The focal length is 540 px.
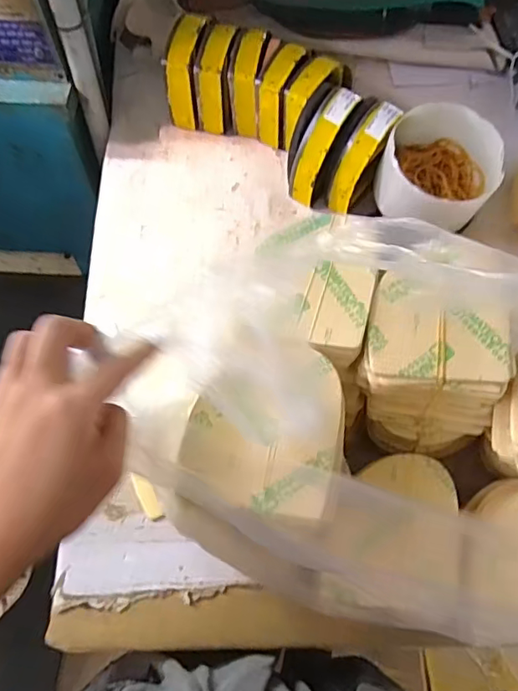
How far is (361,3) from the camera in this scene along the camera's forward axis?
742 mm

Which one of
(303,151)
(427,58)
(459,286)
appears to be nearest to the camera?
(459,286)

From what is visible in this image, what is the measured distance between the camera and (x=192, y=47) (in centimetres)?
61.9

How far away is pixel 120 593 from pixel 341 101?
1.795 feet

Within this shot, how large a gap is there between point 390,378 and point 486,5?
0.628 meters

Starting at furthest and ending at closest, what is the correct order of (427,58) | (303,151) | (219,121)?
(427,58), (219,121), (303,151)

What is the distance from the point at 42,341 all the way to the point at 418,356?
26.4cm

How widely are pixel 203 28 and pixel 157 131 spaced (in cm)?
13.7

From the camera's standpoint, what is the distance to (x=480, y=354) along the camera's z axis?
408 mm

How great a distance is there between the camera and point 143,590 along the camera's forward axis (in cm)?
51.2

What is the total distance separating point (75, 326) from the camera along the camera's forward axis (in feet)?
1.100

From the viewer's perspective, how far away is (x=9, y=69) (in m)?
0.620

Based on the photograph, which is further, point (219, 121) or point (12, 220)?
point (12, 220)

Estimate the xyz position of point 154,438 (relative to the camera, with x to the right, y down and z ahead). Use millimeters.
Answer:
(-80, 71, 415)

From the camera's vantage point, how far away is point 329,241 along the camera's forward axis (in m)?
0.385

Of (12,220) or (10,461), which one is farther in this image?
(12,220)

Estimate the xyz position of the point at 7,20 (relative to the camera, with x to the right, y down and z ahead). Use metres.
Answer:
(-0.263, -0.339, 0.566)

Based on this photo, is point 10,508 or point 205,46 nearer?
point 10,508

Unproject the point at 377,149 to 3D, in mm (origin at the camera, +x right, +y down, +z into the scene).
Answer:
(129, -214, 595)

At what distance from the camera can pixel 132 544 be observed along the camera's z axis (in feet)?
1.732

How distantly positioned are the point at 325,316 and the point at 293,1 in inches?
21.09

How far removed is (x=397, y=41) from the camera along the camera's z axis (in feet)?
2.506

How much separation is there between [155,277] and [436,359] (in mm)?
350
